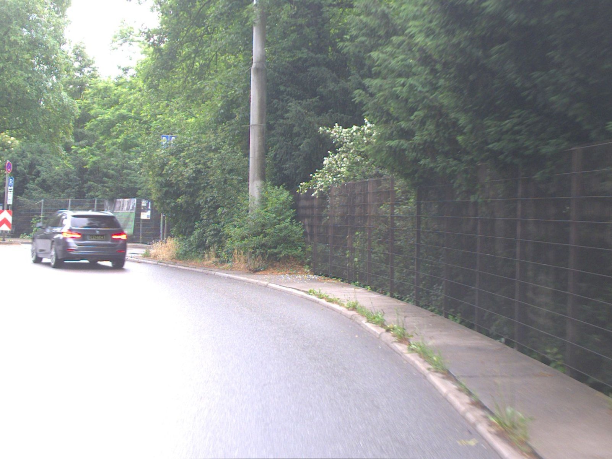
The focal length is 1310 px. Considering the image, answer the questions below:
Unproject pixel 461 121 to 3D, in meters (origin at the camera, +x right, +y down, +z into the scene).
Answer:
(1.78, -1.23, 15.03)

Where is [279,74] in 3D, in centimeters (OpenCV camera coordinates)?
(-65, -385, 3265)

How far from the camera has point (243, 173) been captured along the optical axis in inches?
1348

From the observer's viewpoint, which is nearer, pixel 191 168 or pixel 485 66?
pixel 485 66

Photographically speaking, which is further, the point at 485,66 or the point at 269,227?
the point at 269,227

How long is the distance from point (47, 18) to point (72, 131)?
320 inches

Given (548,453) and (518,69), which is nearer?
(548,453)

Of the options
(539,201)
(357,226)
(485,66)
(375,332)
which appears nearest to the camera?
(485,66)

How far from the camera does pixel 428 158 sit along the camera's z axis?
51.1ft

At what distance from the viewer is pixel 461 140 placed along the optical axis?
15.2 metres

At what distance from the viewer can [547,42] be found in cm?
1090

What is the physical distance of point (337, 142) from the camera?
30.1 metres

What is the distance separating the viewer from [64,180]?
210 ft

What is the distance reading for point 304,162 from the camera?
30.9 meters

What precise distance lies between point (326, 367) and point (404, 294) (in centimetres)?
814

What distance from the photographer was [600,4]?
9.86 meters

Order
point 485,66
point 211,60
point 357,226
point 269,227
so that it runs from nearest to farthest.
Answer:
point 485,66 → point 357,226 → point 269,227 → point 211,60

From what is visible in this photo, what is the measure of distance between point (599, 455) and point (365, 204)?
1663 cm

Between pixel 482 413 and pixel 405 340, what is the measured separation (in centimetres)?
488

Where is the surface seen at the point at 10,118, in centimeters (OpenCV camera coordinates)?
(-1777, -667, 7871)

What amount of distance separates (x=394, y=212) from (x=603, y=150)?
1081cm

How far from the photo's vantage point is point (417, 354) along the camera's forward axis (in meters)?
12.9

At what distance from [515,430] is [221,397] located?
2.92 m
